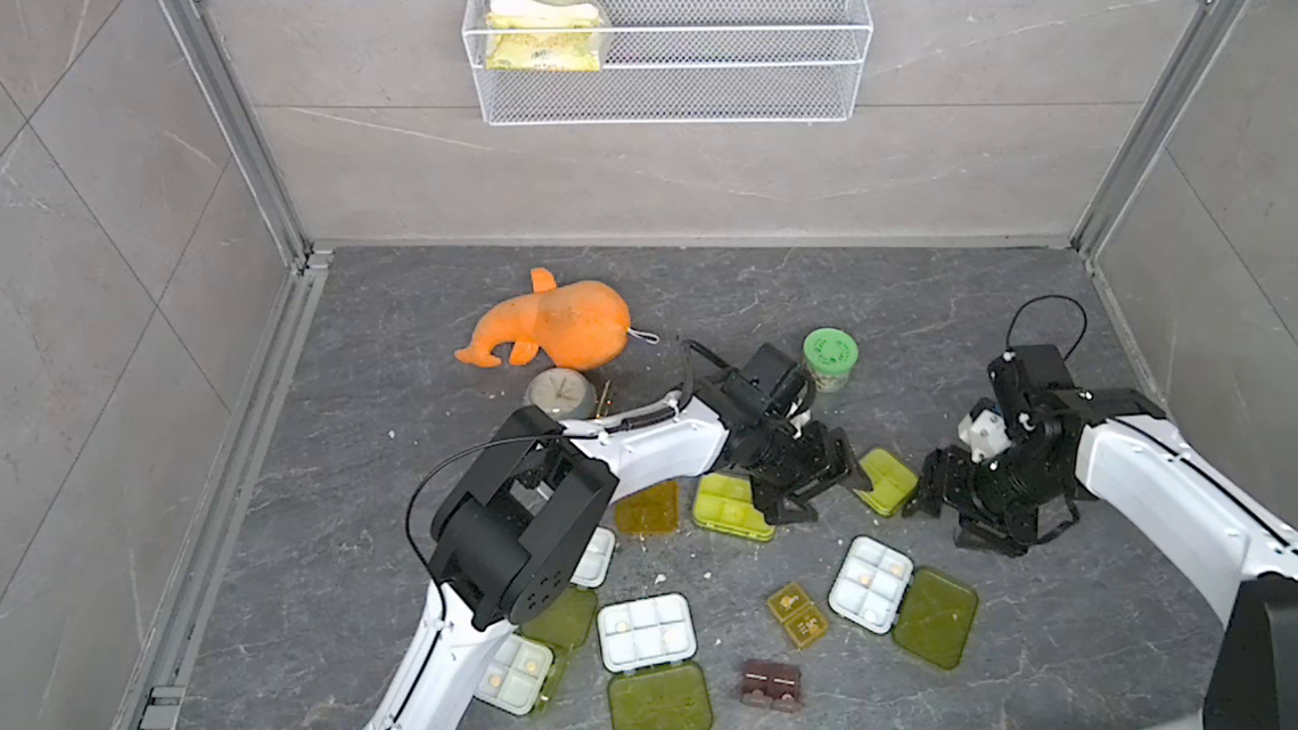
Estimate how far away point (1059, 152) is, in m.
1.144
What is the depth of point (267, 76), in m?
1.055
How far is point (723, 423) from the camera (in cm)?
72.3
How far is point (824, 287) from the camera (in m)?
1.186
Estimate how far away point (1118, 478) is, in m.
0.589
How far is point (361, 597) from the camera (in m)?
0.901
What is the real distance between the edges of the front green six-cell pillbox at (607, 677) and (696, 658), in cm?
9.3
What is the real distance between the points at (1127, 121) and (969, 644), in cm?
72.0
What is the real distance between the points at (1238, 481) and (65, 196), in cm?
130.5
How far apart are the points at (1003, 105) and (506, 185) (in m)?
0.679
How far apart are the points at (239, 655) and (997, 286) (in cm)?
105.6
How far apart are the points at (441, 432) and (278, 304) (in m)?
0.390
